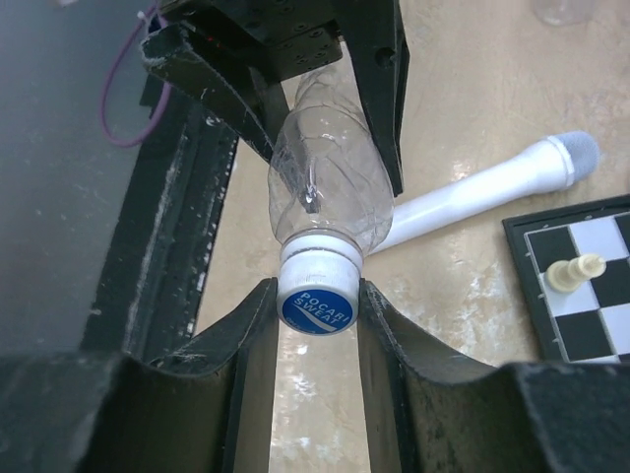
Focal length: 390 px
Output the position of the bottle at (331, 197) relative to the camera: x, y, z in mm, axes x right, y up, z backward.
(3, 18, -152)

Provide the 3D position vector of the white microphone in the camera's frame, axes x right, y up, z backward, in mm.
(193, 67, -310)

